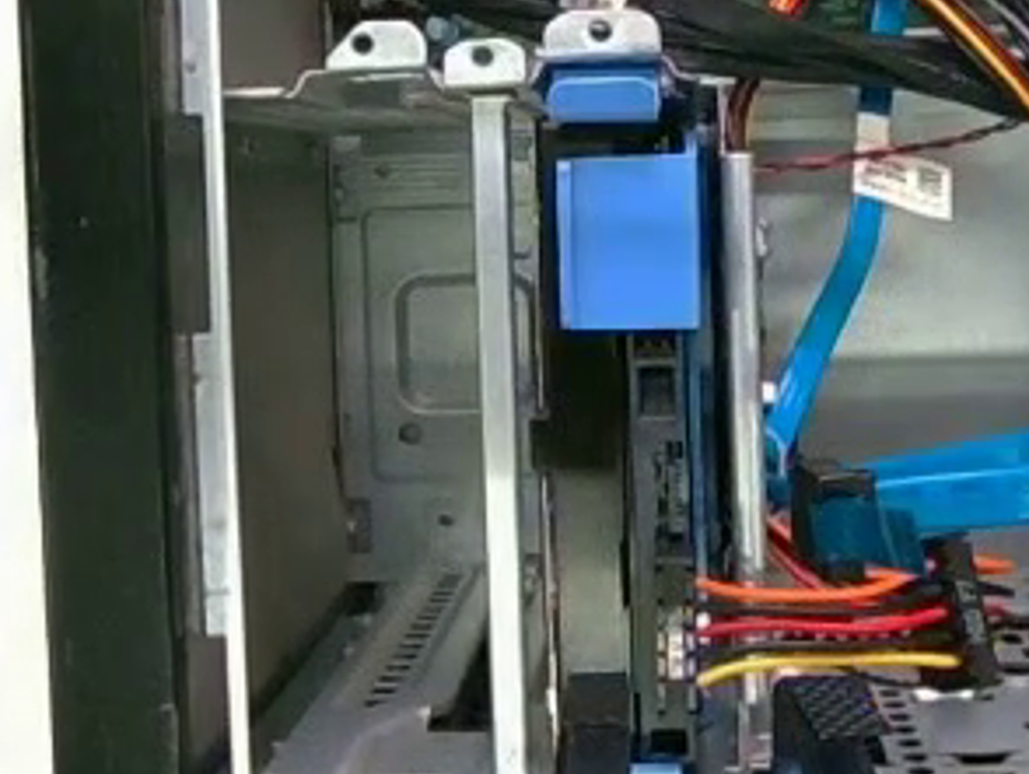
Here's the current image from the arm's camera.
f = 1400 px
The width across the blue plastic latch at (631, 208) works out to 2.2cm.
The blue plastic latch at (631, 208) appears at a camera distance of 20.9cm.
